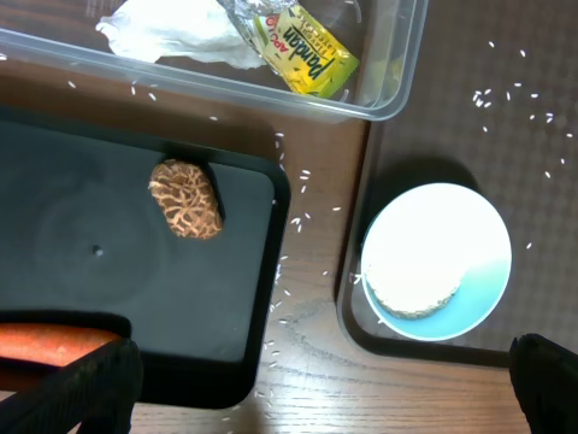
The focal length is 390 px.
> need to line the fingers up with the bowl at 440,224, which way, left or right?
Right, no doubt.
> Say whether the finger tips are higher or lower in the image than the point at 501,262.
In the image, the finger tips appear lower than the point at 501,262.
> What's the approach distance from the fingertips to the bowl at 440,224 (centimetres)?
21.5 centimetres in the pointing direction.
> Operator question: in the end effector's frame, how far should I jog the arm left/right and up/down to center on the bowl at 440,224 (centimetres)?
Move 9.3 centimetres right and 7.5 centimetres down.
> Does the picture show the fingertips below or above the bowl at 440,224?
The fingertips appear below the bowl at 440,224 in the picture.
